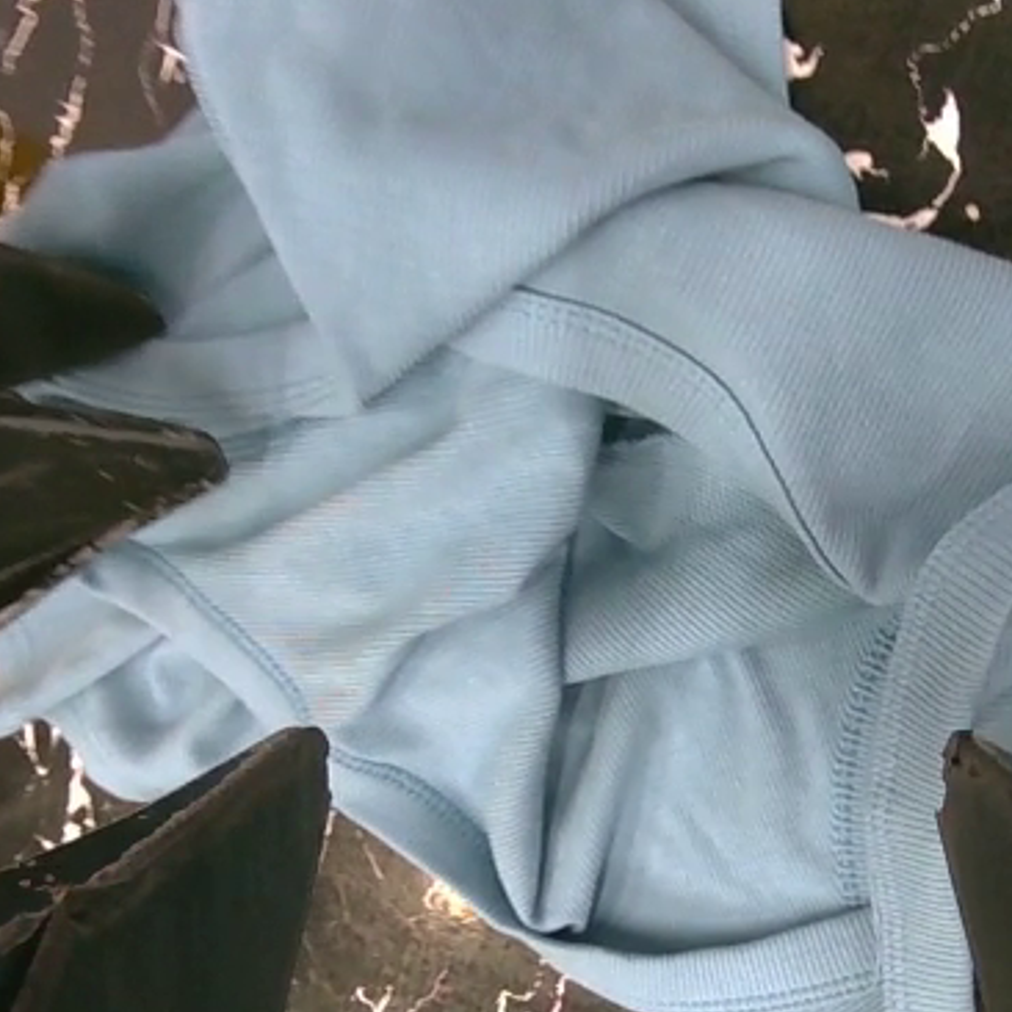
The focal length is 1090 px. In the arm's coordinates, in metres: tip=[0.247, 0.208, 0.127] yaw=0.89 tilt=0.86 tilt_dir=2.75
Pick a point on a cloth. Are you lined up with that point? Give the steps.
Cloth: at (662, 485)
Where the gripper would land if it went straight down: (779, 677)
Offset right in the image ~ -0.023 m
Offset up in the image ~ 0.044 m
Image right, in the arm's axes = (cos(yaw), sin(yaw)) = (cos(0.89), sin(0.89)) = (0.629, 0.777)
Image up, in the arm's axes = (-sin(yaw), cos(yaw)) = (-0.777, 0.629)
Move = offset right * image right + offset up * image up = -0.023 * (0.629, 0.777) + 0.044 * (-0.777, 0.629) = (-0.049, 0.010) m
New position = tip + move = (0.247, 0.208) + (-0.049, 0.010) = (0.198, 0.218) m
Distance to move = sqrt((-0.049)**2 + 0.010**2) = 0.050 m
Lined up (within 0.02 m)? 0.050 >= 0.02, so no
